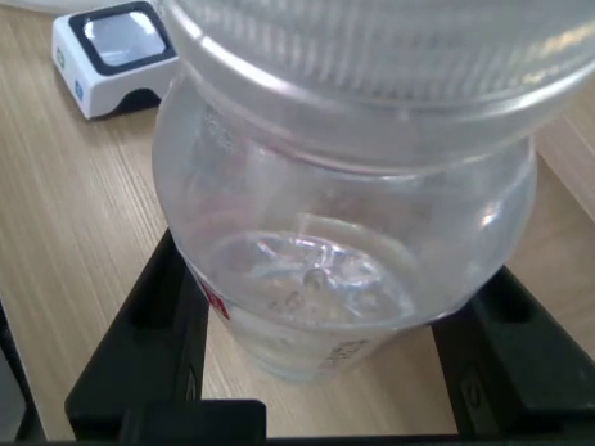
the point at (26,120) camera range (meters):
0.406
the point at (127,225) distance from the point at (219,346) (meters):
0.145
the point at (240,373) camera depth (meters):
0.375
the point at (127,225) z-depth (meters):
0.398
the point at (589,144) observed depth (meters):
0.247
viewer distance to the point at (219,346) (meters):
0.376
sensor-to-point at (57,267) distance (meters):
0.355
